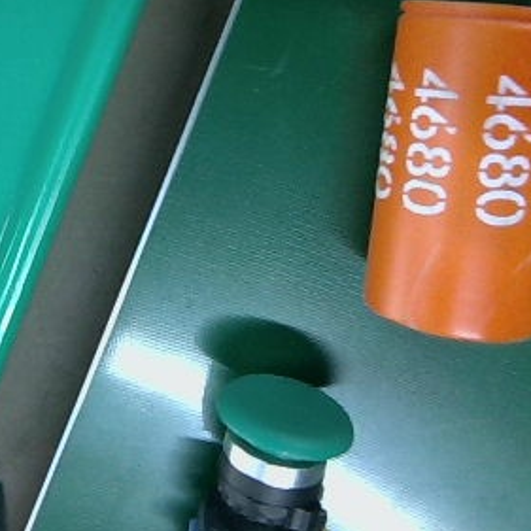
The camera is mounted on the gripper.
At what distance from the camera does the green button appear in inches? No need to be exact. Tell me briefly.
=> Measured from the camera, the green button is 9in away.
